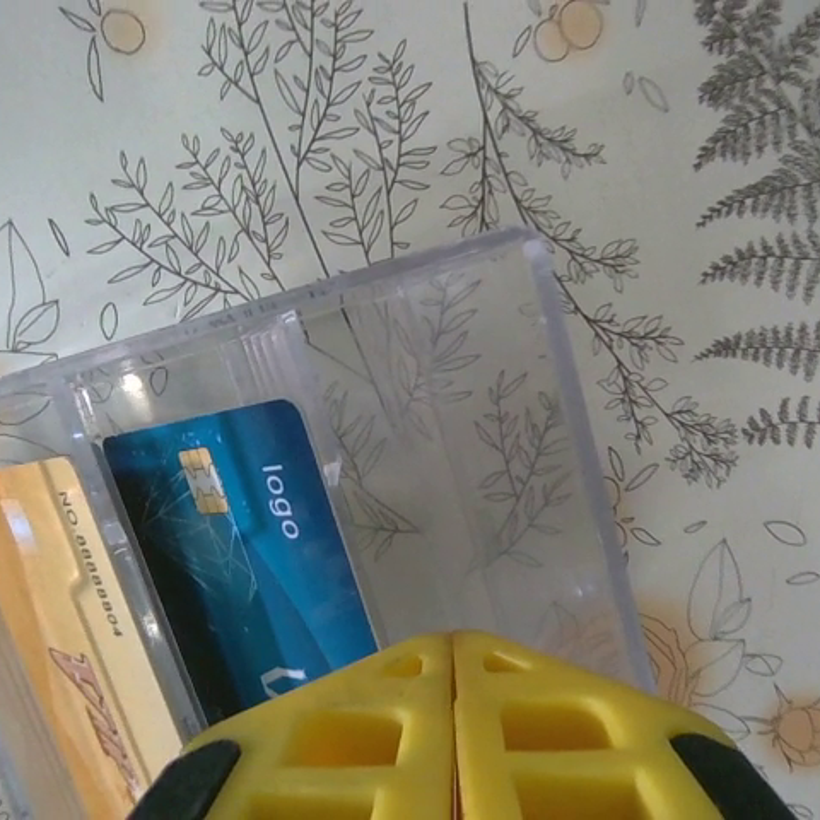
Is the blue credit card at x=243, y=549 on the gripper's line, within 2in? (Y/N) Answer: Y
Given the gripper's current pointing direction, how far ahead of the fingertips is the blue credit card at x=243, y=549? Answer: I'd say 0.6in.
